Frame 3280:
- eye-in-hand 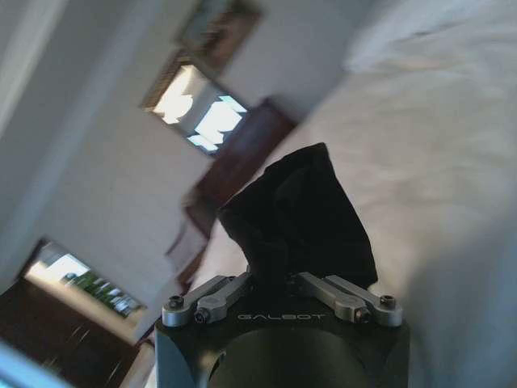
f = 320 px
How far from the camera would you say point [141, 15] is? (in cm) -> 323.1 cm
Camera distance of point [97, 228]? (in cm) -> 408.5 cm
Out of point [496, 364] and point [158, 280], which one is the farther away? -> Point [158, 280]
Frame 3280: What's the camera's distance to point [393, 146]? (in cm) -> 49.4 cm
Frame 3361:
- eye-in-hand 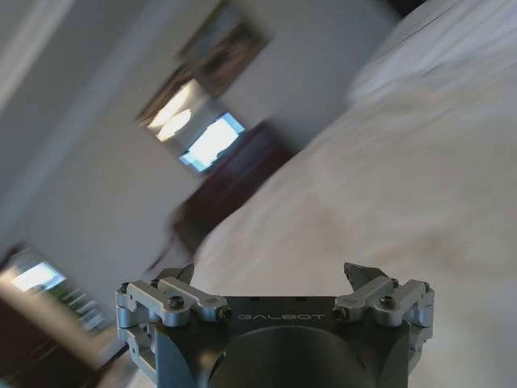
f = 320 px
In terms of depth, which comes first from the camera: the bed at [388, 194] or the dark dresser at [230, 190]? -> The bed
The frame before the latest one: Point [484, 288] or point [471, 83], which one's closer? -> Point [484, 288]
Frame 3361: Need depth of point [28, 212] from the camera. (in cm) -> 385.9 cm
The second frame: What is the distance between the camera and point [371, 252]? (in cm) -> 39.6 cm
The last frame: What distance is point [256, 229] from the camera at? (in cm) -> 89.6 cm
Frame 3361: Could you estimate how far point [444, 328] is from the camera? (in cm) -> 23.2 cm
